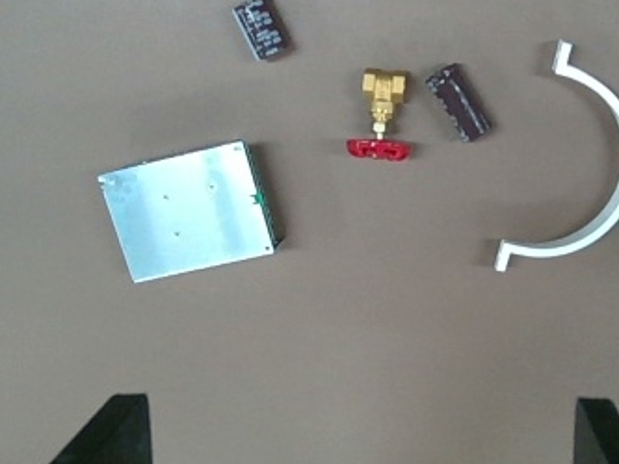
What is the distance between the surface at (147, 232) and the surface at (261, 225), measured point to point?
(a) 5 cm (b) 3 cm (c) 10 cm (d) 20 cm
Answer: (c)
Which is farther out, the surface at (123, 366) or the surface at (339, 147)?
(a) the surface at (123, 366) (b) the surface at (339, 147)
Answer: (a)
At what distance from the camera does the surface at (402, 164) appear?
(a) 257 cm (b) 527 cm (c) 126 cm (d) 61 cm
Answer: (d)
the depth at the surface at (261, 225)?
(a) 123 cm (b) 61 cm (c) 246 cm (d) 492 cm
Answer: (b)
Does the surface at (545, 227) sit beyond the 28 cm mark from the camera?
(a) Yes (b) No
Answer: (a)
